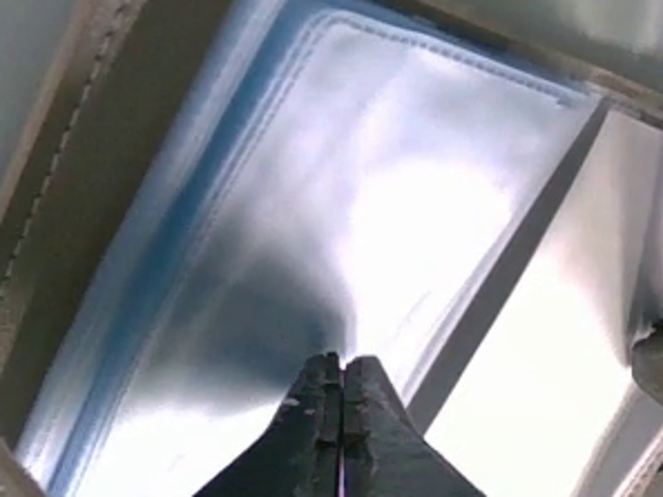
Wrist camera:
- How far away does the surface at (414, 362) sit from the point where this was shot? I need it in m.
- 0.162 meters
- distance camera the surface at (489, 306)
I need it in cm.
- 16.3 centimeters
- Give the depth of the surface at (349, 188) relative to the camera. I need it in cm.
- 13.1 centimeters
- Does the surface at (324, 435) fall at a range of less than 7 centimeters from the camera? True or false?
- False
